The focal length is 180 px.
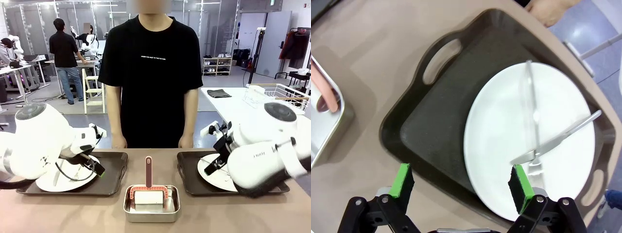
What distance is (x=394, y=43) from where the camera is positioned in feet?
0.789

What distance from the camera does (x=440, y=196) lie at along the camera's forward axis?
0.232 metres

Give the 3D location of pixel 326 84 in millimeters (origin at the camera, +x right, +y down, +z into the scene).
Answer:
(-177, -45, 166)

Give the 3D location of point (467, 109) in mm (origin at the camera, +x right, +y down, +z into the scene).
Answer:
(1, -15, 253)

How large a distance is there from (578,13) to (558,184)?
6.460 ft

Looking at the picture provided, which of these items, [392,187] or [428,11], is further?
[428,11]

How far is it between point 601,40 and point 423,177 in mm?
2170

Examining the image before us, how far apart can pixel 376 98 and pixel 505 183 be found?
0.739 feet

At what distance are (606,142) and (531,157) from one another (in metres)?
0.225

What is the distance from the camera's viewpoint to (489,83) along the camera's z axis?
0.801 feet

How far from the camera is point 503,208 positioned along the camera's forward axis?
0.231m

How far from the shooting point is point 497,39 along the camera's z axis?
0.906ft

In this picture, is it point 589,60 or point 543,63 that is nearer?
point 543,63

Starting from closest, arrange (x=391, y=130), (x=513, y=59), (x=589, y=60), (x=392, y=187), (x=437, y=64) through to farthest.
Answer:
1. (x=392, y=187)
2. (x=391, y=130)
3. (x=437, y=64)
4. (x=513, y=59)
5. (x=589, y=60)

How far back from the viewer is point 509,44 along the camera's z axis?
0.918ft

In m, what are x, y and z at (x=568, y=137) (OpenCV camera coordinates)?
(0.180, 0.031, 0.276)

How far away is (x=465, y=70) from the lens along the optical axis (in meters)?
0.259

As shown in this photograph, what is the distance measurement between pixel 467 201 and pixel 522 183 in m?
0.149

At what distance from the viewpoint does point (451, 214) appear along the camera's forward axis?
232 mm

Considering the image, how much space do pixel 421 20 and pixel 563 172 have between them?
0.357 meters

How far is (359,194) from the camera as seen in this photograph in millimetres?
206

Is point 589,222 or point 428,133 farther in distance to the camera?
point 589,222

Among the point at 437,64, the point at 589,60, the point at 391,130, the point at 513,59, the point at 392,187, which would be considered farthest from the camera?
the point at 589,60
